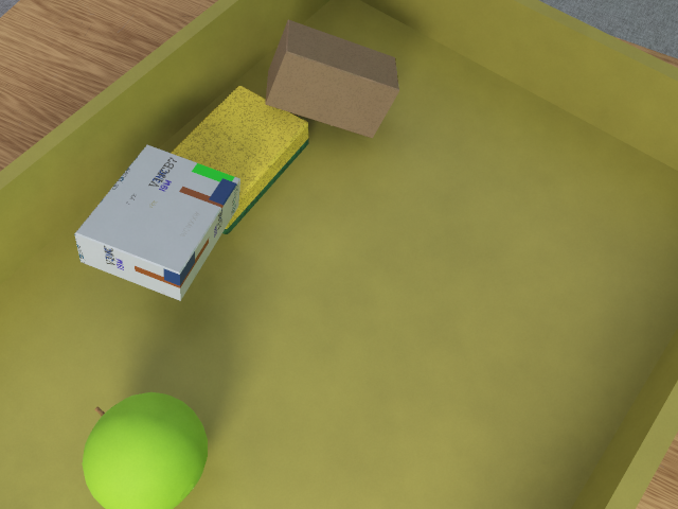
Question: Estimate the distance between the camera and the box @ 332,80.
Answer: 47.3 cm

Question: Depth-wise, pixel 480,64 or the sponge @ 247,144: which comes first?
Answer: the sponge @ 247,144

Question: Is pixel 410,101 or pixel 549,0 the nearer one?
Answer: pixel 410,101

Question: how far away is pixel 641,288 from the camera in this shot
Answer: 46.4 cm

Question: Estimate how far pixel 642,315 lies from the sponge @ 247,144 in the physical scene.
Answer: 29.8 cm

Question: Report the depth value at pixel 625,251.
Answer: 47.8 cm

